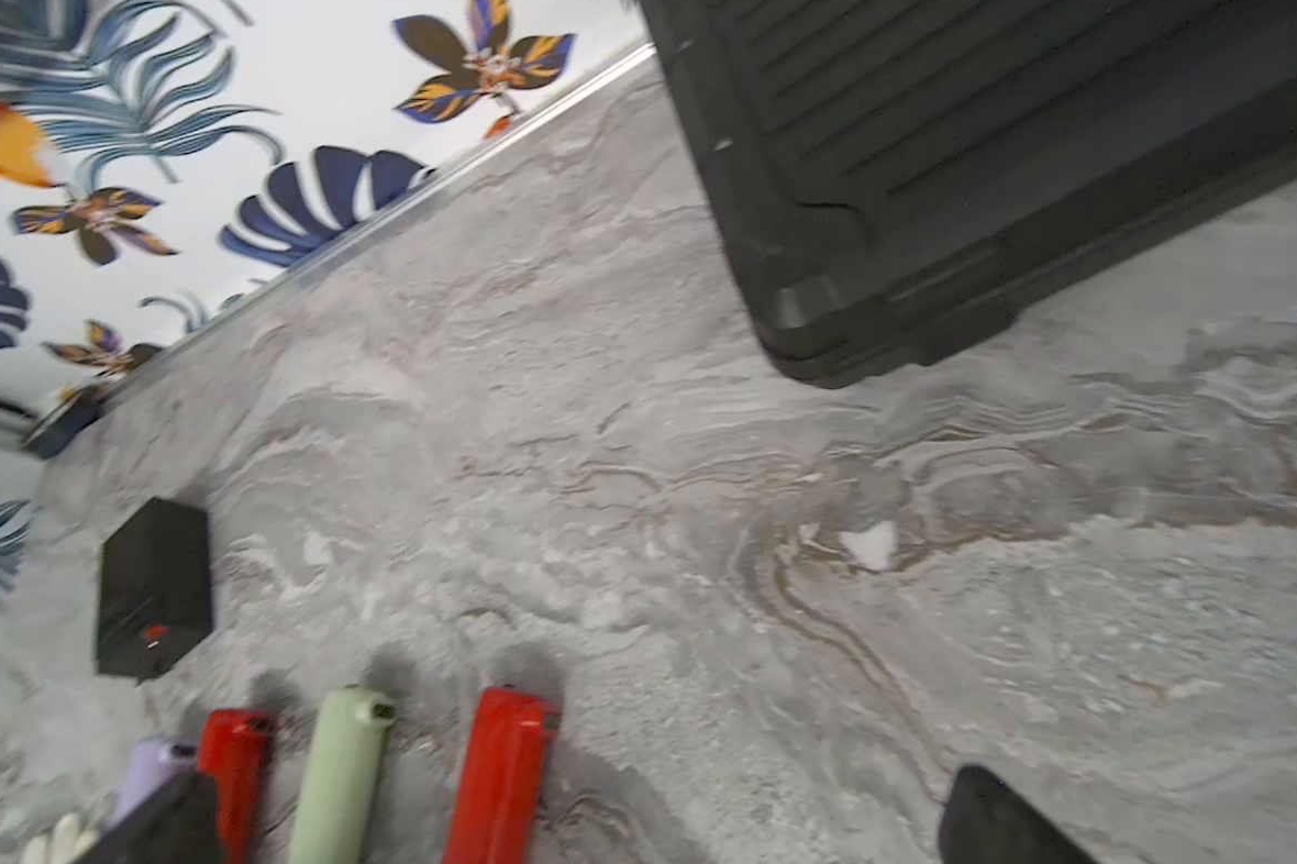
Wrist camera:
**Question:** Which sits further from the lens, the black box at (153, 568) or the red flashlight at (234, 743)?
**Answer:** the black box

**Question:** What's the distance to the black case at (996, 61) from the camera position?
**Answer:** 25.9cm

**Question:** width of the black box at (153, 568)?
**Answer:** 8.1cm

